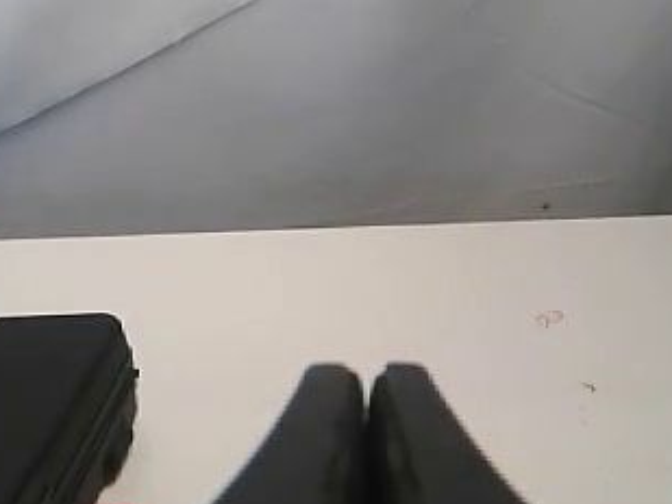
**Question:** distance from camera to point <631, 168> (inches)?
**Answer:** 37.0 inches

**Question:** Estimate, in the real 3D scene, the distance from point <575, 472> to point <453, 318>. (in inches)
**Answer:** 5.5 inches

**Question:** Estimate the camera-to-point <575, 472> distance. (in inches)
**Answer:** 18.6 inches

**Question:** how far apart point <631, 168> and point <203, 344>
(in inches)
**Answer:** 19.6 inches

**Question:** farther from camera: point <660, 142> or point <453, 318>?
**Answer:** point <660, 142>

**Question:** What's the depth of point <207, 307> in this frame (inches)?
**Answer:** 24.6 inches

